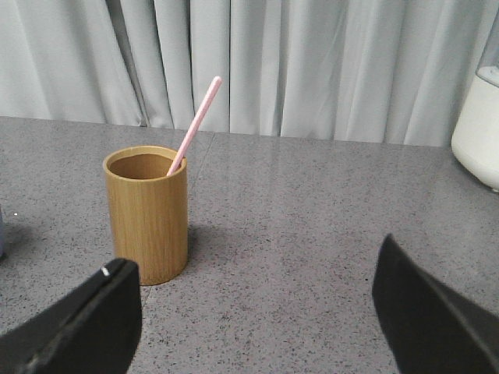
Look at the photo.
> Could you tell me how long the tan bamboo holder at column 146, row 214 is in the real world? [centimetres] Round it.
Approximately 15 centimetres.
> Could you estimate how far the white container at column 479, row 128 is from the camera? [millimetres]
Approximately 639 millimetres.
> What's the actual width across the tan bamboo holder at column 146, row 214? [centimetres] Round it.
Approximately 8 centimetres.
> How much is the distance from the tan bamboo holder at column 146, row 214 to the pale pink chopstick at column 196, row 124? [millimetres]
Approximately 101 millimetres.
